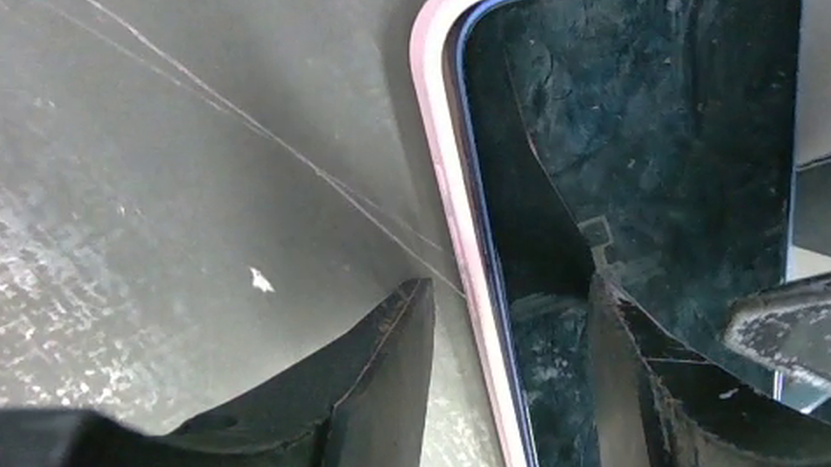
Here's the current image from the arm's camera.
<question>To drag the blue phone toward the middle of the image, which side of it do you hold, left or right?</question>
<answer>left</answer>
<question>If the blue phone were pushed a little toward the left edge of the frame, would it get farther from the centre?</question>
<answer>no</answer>
